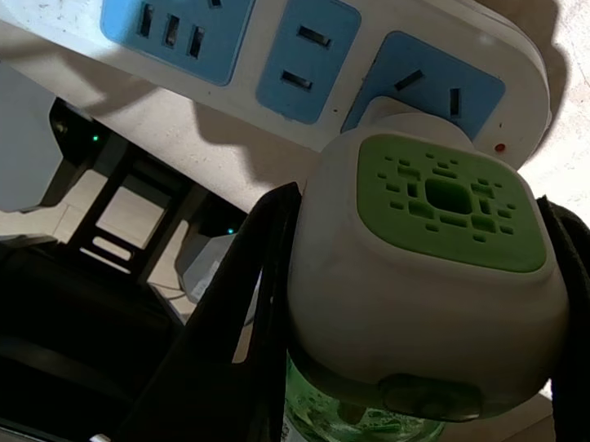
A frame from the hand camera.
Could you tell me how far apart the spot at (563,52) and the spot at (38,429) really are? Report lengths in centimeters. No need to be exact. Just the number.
32
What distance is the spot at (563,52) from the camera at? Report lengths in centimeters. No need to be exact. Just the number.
17
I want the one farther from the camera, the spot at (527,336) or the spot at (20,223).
spot at (20,223)
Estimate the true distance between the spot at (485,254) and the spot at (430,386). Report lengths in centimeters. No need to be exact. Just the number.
2
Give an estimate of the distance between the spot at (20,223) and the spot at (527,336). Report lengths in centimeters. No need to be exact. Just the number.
144
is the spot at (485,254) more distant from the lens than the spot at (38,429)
No
